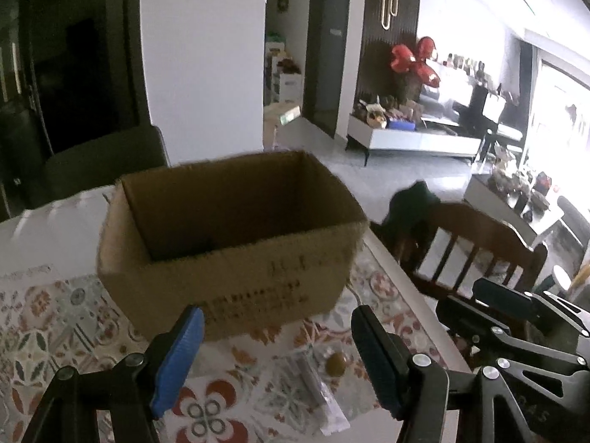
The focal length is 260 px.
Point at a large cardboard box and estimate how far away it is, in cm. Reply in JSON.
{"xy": [253, 259], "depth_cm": 19.6}
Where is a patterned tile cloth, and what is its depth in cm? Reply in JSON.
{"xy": [244, 399], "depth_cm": 23.5}
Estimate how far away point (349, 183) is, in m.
1.987
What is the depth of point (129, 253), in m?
0.247
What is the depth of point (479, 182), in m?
1.420
